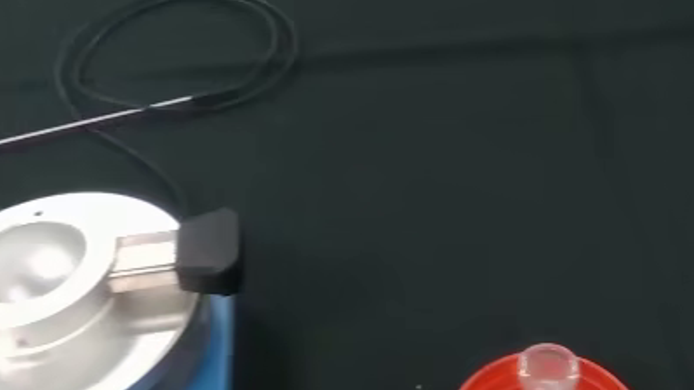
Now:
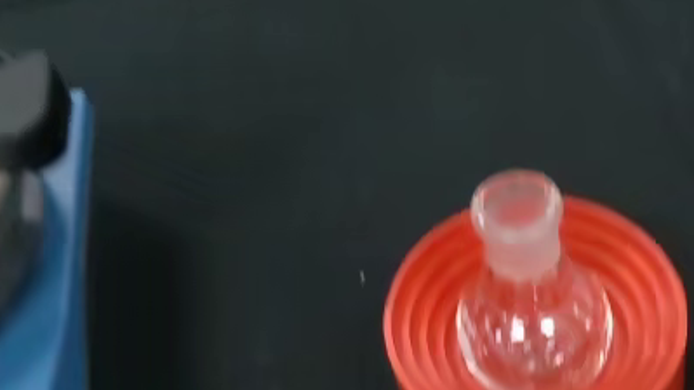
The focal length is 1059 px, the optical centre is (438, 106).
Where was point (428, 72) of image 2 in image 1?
[478, 226]
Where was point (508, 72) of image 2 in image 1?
[539, 235]
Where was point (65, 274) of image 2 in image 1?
[222, 366]
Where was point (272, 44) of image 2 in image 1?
[358, 184]
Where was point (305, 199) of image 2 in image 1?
[378, 318]
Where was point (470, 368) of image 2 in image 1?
out of view
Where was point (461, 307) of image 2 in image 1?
out of view
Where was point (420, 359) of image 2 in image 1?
out of view
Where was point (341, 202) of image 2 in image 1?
[405, 325]
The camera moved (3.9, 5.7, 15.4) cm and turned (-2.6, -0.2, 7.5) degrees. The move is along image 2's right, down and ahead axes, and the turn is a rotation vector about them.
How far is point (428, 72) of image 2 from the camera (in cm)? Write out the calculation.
Same point in image 1: (478, 226)
Lens distortion: small
Corrected for the turn = (478, 226) rotated by (2.6, 0.2, -7.5) degrees = (494, 171)
Parallax in y = 171 − 72 = 99 px
Pixels from centre = 171 − 106 = 65 px
Depth = (focal length × move down − pixels from centre × move ahead) / parallax = (1059 × 5.7 − 65 × 15.4) / 99 = (6036.3 − 1001) / 99 = 5035.3 / 99 = 50.9 cm
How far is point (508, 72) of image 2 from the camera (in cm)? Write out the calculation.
Same point in image 1: (539, 235)
Lens distortion: small
Corrected for the turn = (539, 235) rotated by (2.6, 0.2, -7.5) degrees = (555, 172)
Parallax in y = 172 − 72 = 100 px
Pixels from centre = 172 − 106 = 66 px
Depth = (focal length × move down − pixels from centre × move ahead) / parallax = (1059 × 5.7 − 66 × 15.4) / 100 = (6036.3 − 1016.4) / 100 = 5019.9 / 100 = 50.2 cm
